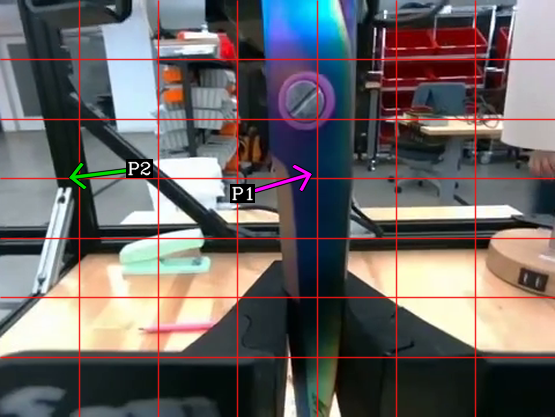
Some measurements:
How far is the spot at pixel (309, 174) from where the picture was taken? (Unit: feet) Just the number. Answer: 0.2
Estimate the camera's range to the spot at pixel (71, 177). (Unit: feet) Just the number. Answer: 1.7
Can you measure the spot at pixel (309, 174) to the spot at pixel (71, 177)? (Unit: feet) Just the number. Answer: 1.8
